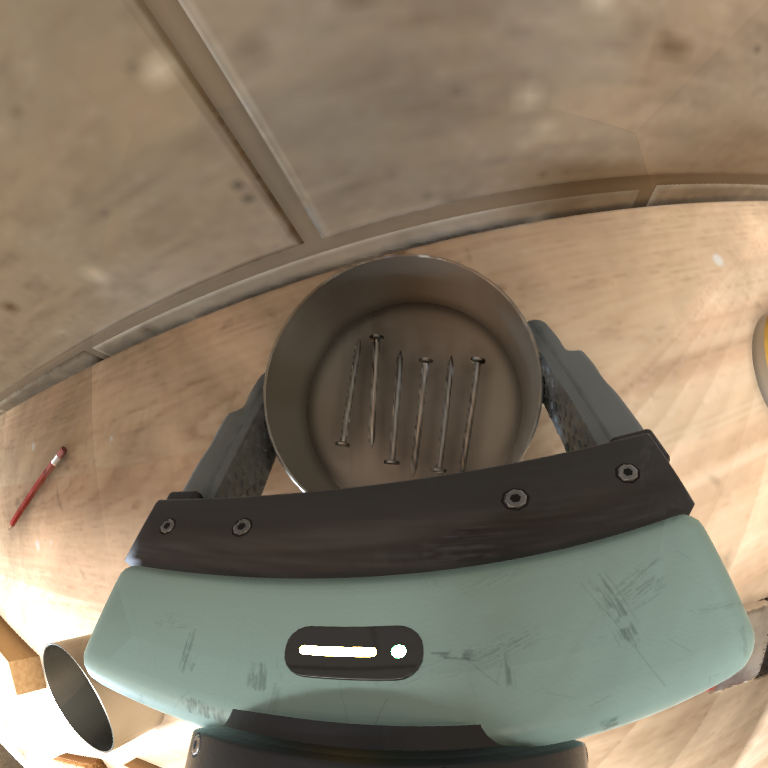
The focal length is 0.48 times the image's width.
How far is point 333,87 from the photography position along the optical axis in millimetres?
112

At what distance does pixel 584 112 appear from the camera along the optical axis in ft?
0.423

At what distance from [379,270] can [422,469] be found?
84 millimetres

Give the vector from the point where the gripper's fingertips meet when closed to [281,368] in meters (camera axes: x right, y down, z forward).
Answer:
(-0.048, 0.001, -0.006)

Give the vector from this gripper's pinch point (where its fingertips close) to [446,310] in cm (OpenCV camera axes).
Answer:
(2.2, -2.7, 1.7)

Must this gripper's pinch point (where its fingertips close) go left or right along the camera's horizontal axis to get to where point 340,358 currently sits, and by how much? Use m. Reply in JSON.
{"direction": "left", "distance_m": 0.028}

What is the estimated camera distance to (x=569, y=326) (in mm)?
184

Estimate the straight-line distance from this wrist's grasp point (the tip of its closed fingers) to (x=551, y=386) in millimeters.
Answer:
64

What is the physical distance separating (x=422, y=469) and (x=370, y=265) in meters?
0.086

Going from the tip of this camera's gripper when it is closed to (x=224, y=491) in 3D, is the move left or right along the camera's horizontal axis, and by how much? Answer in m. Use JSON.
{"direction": "left", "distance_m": 0.054}

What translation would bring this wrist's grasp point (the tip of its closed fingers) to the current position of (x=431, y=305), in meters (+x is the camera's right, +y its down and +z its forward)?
(0.015, -0.030, 0.020)

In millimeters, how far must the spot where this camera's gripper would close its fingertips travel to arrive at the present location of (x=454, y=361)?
26

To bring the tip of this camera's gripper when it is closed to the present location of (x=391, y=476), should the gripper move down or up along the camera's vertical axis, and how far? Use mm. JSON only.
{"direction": "down", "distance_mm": 47}

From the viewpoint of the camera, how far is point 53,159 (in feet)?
0.310

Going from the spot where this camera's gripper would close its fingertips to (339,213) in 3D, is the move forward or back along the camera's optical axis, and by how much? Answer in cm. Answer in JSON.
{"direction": "forward", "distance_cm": 3.2}

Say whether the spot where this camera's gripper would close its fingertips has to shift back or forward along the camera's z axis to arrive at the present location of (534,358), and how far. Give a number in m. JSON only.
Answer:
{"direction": "back", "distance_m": 0.032}

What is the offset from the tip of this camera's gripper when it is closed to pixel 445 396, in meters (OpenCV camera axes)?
(0.018, 0.013, 0.001)

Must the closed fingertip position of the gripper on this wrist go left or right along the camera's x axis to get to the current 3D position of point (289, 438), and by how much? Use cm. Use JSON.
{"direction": "left", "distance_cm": 4.5}

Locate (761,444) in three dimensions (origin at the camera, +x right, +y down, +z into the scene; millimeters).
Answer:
(225, 36, 138)

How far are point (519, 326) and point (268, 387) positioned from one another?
0.314 feet
